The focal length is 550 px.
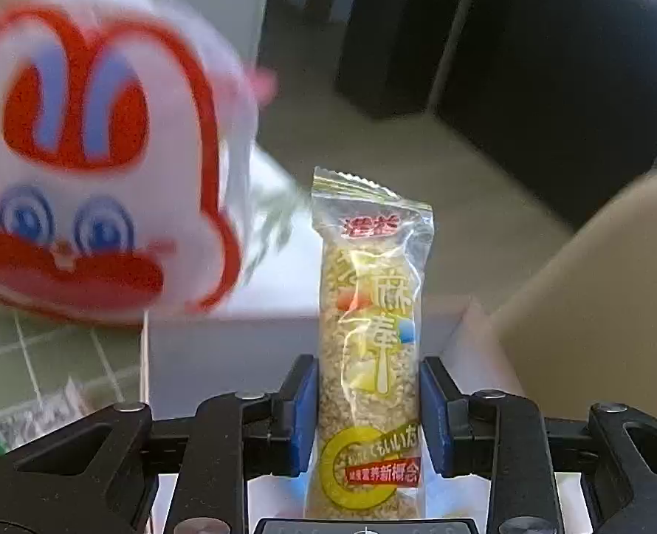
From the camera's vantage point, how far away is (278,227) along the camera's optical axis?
459 mm

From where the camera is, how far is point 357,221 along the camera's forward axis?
0.173 meters

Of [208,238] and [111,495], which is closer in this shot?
[111,495]

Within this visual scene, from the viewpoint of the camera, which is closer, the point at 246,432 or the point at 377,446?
the point at 246,432

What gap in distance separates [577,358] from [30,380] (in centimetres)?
59.4

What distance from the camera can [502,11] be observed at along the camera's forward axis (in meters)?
1.953

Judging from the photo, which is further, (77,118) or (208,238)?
(208,238)

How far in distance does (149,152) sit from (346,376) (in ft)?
0.634

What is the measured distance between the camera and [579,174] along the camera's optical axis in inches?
75.35

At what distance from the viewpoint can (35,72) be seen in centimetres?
24.7

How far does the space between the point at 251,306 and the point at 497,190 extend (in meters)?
1.902

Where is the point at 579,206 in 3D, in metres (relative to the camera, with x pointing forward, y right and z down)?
(1.955, 0.958, -0.226)

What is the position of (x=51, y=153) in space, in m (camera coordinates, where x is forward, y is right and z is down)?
(0.268, -0.151, -0.059)

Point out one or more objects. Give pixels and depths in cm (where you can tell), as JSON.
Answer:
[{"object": "rabbit-faced snack bag", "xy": [89, 179], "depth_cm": 28.0}, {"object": "clear-wrapped rice-crisp bar", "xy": [371, 334]}]

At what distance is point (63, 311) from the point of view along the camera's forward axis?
1.090ft

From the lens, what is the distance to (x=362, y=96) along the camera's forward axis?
232.3 cm

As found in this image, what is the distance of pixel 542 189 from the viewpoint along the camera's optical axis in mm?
2078

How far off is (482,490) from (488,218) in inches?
69.03
